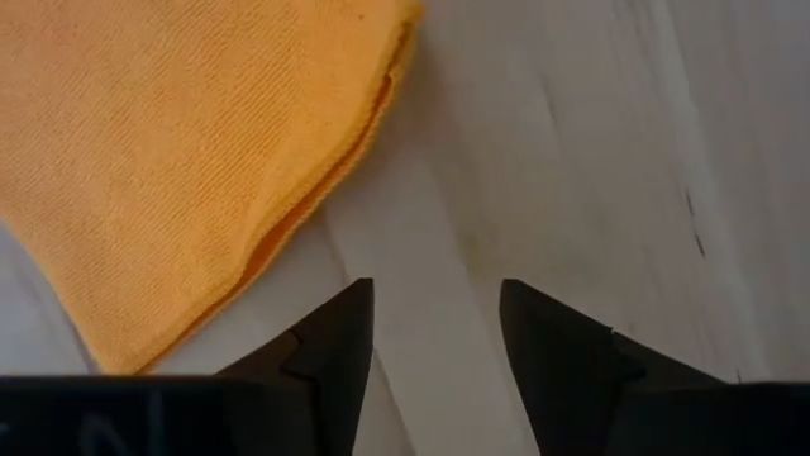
[request] In the end effector frame, what up/down move lines me up with the orange towel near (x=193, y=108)?
a. down by 0.046 metres b. up by 0.046 metres
[reply] b
[request] Where does the orange towel sit, left or right, with respect to the gripper?
a. left b. right
[reply] a
[request] What's the forward offset of the orange towel from the fingertips along the tool axis?
a. 0.103 metres b. 0.148 metres c. 0.071 metres
[reply] c
